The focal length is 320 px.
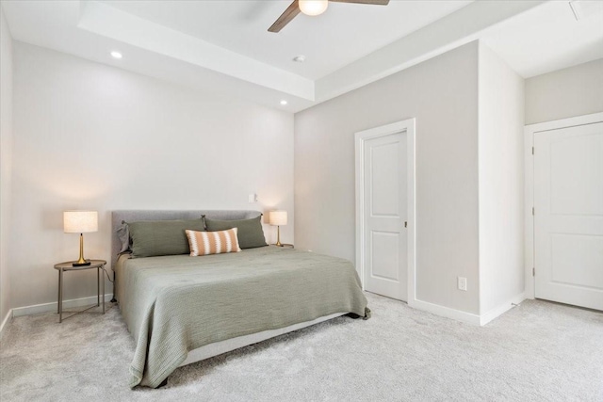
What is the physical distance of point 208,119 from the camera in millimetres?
4340

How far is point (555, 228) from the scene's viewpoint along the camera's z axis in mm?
3541

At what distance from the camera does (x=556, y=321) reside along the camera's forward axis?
2.97 m

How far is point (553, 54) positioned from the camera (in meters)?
3.17

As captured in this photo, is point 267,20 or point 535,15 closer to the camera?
point 535,15

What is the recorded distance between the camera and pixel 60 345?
242 centimetres

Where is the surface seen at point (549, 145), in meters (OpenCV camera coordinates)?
(2.79, -0.62, 3.58)

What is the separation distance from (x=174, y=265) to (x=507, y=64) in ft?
12.9

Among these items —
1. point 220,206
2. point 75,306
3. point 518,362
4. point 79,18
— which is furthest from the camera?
point 220,206

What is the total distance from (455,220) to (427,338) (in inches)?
45.1

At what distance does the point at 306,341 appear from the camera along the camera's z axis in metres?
2.52

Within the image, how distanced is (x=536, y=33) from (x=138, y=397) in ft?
13.3

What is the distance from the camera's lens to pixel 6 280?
9.35ft

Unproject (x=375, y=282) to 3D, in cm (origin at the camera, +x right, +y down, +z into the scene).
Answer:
(92, 101, 395)

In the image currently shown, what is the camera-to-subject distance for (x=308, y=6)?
7.57 ft

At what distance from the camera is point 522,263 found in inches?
147

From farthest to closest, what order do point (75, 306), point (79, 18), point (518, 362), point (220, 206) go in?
1. point (220, 206)
2. point (75, 306)
3. point (79, 18)
4. point (518, 362)

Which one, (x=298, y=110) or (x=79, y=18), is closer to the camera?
(x=79, y=18)

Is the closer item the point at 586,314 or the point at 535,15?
the point at 535,15

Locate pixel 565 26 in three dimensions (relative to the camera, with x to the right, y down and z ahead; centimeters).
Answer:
(225, -148, 271)

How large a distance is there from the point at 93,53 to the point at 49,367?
2.90 meters

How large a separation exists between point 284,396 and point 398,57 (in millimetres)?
3305

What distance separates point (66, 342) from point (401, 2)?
3.93m
